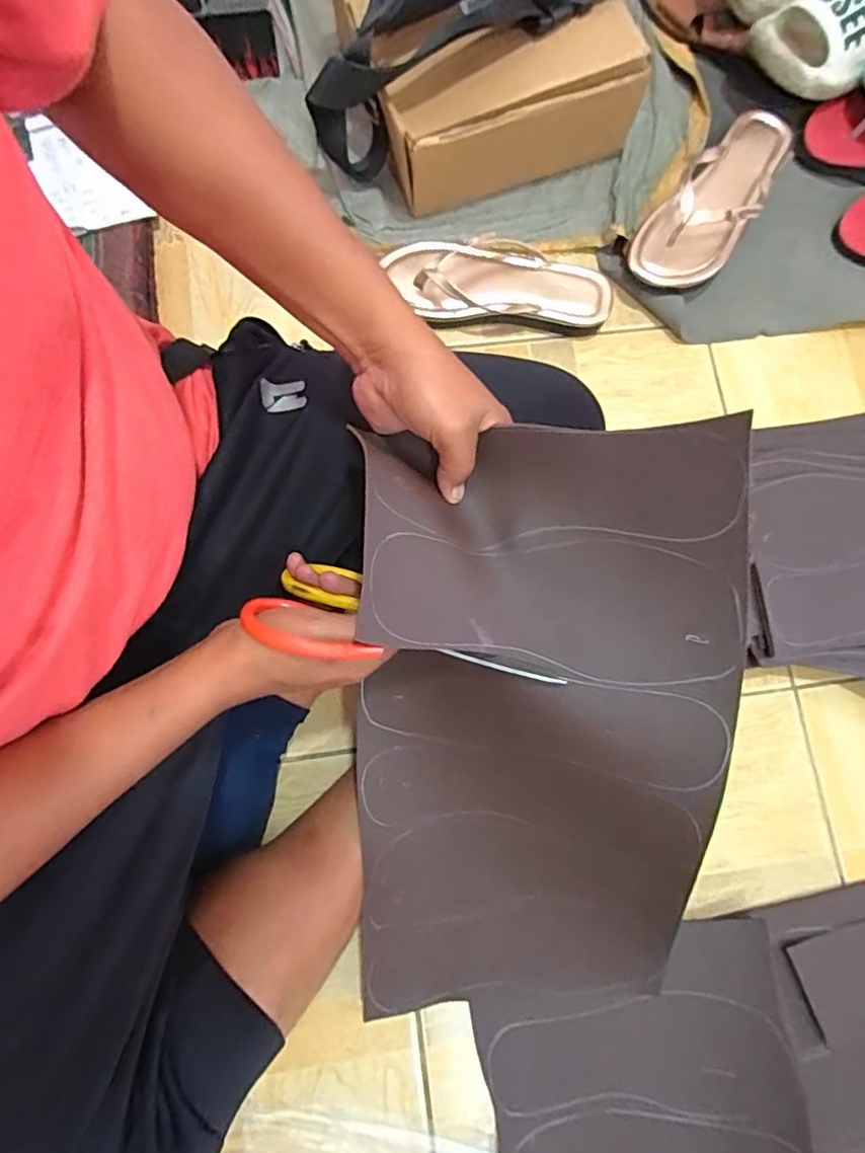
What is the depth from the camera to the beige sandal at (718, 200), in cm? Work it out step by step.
Edges: (784, 122), (646, 285)
Physical size across the view ≈ 23.2 cm
Size in pixels = √((784 − 646)² + (285 − 122)²) = 214 px
Focal length ≈ 580 px
Distance = focal length × physical size ÷ size in pixels = 580 × 23.2 ÷ 214 = 62.9 cm
